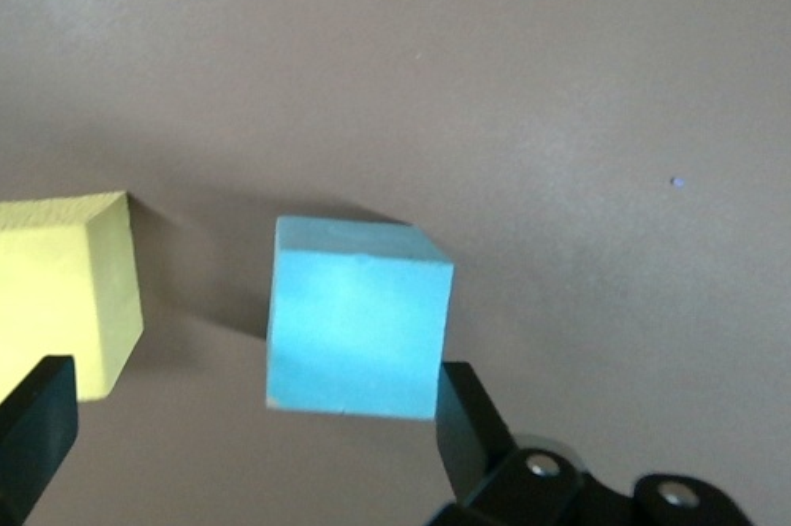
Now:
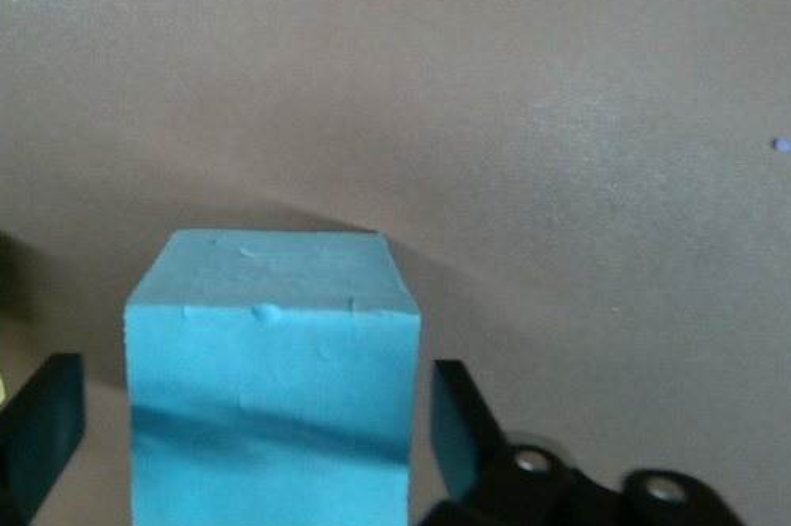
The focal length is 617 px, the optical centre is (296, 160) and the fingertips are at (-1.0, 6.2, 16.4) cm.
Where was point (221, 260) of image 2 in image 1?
[320, 232]
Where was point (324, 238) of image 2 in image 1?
[379, 226]
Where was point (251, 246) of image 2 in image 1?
[335, 227]
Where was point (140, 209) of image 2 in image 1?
[253, 201]
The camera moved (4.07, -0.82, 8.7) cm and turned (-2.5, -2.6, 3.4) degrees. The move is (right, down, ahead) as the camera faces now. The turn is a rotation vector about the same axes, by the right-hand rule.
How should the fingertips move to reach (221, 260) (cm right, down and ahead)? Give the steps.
Same point in image 1: (320, 232)
Lens distortion: small
With the camera's turn undone = (320, 232) rotated by (2.5, 2.6, -3.4) degrees = (351, 203)
Shift in x = 351 - 221 = 130 px
Pixels from centre = 351 - 296 = 55 px
Depth = (focal length × move right - pixels from centre × move ahead) / shift = (617 × 4.07 - 55 × 8.7) / 130 = (2511.19 - 478.5) / 130 = 2032.69 / 130 = 15.6 cm
Right of the camera = (x - centre x) × depth / focal length = (221 - 296) × 15.6 / 617 = -1.9 cm
Down from the camera = (y - centre y) × depth / focal length = (260 - 160) × 15.6 / 617 = 2.5 cm
From the fingertips = (right, down, depth) - fingertips = (-1.9, 2.5, 15.6) - (-1.0, 6.2, 16.4) = (-0.9, -3.7, -0.8) cm
Between the fingers? no
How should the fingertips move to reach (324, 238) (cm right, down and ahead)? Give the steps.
Same point in image 1: (379, 226)
Lens distortion: small
With the camera's turn undone = (379, 226) rotated by (2.5, 2.6, -3.4) degrees = (410, 193)
Shift in x = 410 - 324 = 86 px
Pixels from centre = 410 - 296 = 114 px
Depth = (focal length × move right - pixels from centre × move ahead) / shift = (617 × 4.07 - 114 × 8.7) / 86 = (2511.19 - 991.8) / 86 = 1519.39 / 86 = 17.7 cm
Right of the camera = (x - centre x) × depth / focal length = (324 - 296) × 17.7 / 617 = 0.8 cm
Down from the camera = (y - centre y) × depth / focal length = (238 - 160) × 17.7 / 617 = 2.2 cm
From the fingertips = (right, down, depth) - fingertips = (0.8, 2.2, 17.7) - (-1.0, 6.2, 16.4) = (1.8, -4.0, 1.3) cm
Between the fingers? no
